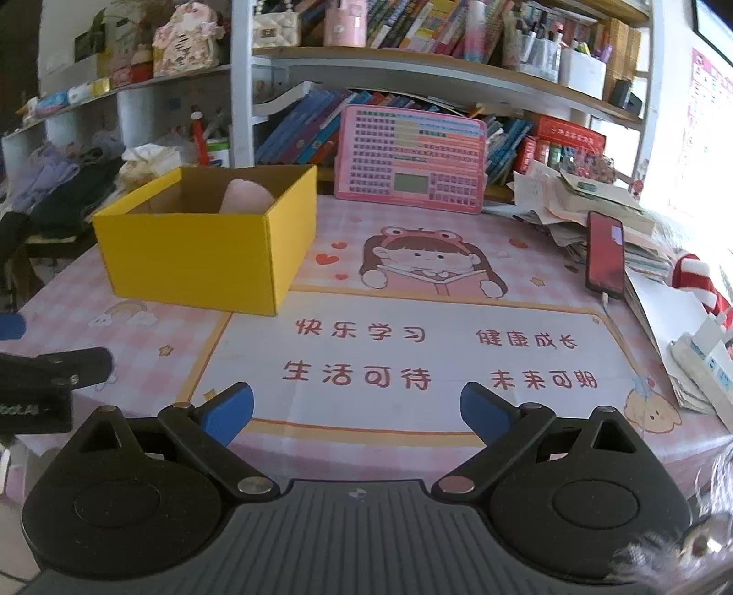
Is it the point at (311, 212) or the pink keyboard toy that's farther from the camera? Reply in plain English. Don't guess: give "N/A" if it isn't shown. Between the point at (311, 212) and the pink keyboard toy, the object deeper in the scene is the pink keyboard toy.
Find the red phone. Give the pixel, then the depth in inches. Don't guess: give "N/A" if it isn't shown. (604, 256), 17.7in
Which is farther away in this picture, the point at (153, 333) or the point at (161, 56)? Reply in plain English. In terms of distance to the camera, between the point at (153, 333) and the point at (161, 56) the larger belongs to the point at (161, 56).
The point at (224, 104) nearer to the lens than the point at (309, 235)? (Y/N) N
